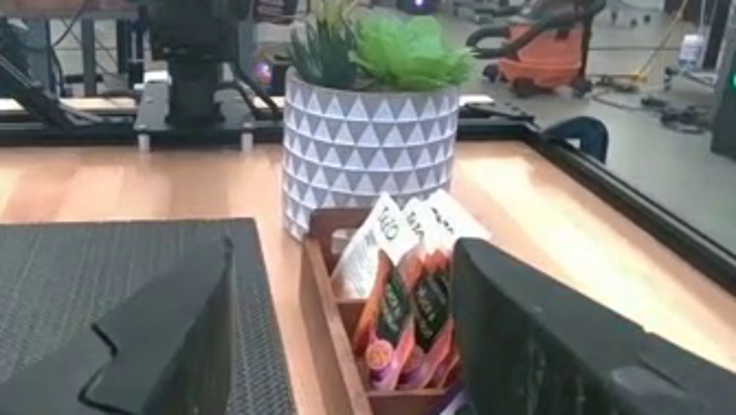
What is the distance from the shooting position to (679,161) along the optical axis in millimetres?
3269

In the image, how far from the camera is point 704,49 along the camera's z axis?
3996 mm

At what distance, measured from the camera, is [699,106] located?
3737mm

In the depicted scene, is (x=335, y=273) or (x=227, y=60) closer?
(x=335, y=273)

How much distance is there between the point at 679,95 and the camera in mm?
3888

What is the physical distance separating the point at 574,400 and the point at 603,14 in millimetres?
4799

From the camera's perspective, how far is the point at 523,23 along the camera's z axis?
3.98 m

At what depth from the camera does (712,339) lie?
18.50 inches

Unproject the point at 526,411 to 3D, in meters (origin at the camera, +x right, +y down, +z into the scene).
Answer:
(0.018, 0.024, 0.088)

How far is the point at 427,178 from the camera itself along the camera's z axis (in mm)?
514

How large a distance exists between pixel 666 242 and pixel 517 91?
352.9 cm

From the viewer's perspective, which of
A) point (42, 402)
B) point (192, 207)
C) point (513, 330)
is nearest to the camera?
point (42, 402)

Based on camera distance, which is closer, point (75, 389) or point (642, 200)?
point (75, 389)

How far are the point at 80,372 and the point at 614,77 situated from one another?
14.330 ft

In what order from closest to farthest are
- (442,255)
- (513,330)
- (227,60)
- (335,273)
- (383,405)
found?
(513,330), (383,405), (442,255), (335,273), (227,60)

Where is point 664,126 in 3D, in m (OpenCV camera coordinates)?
(1.454, -0.411, 3.777)

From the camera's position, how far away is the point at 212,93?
2.390 ft

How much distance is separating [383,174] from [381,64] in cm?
7.4

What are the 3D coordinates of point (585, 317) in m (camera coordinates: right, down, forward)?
(0.024, 0.012, 0.084)

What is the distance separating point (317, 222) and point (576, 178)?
0.35 m

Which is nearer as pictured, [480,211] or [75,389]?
[75,389]

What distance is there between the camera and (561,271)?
1.766 ft

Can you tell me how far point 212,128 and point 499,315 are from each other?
2.153 ft
